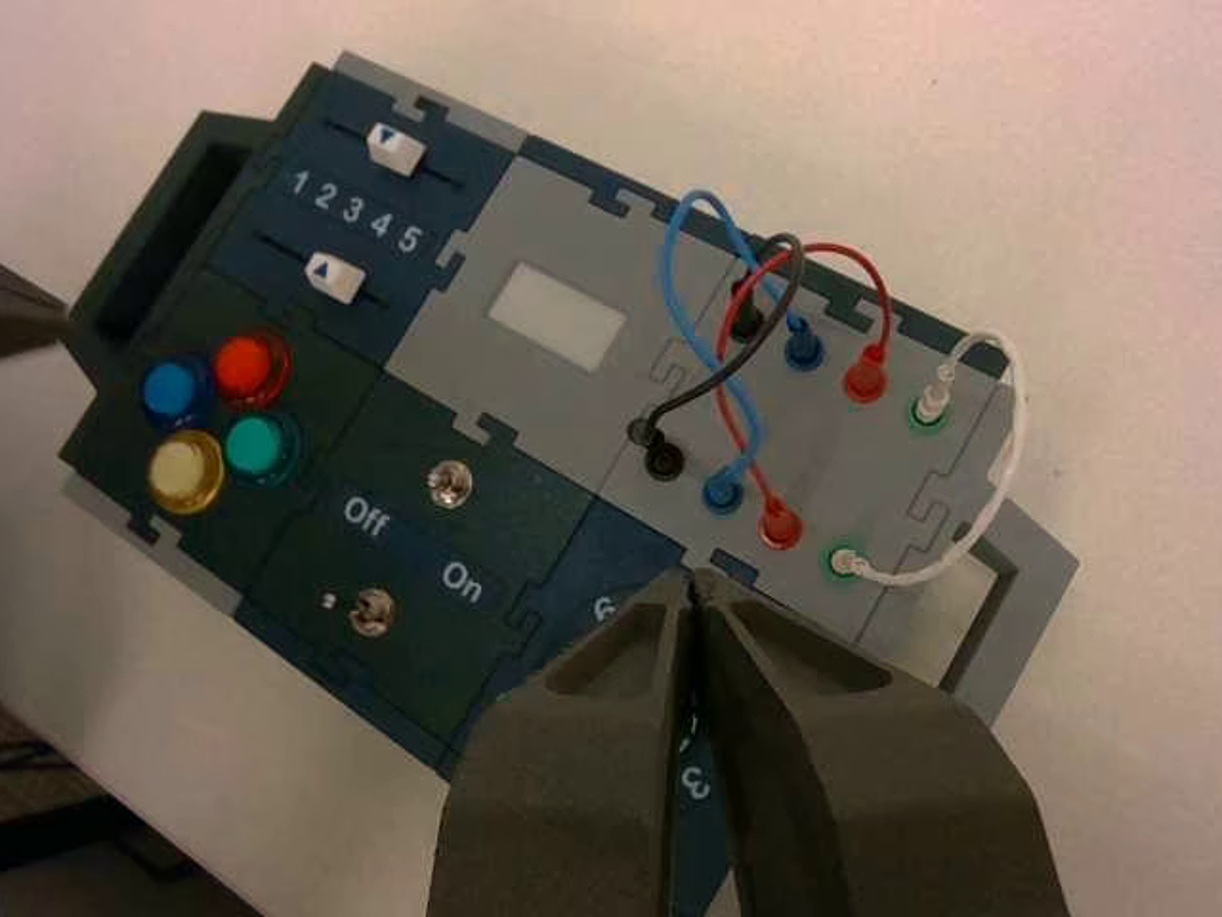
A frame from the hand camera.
Input: Looking at the picture, what's the actual width of the red button at (252, 358)? Roughly is fine. Spell it out.
Output: Three centimetres
